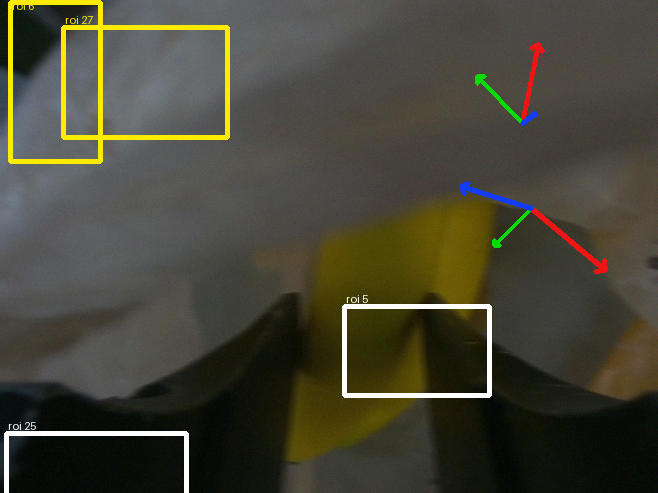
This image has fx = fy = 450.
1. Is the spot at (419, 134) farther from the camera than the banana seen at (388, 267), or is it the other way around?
The spot at (419, 134).
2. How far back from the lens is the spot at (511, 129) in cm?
14.5 cm.
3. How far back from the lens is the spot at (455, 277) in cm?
14.7 cm.
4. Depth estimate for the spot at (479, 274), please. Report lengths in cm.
15.8 cm.
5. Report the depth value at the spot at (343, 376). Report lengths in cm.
13.5 cm.
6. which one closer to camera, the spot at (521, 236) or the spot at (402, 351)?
The spot at (402, 351).
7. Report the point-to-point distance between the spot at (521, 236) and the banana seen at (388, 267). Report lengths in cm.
6.9 cm.
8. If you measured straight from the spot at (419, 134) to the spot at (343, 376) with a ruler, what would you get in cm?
8.4 cm.
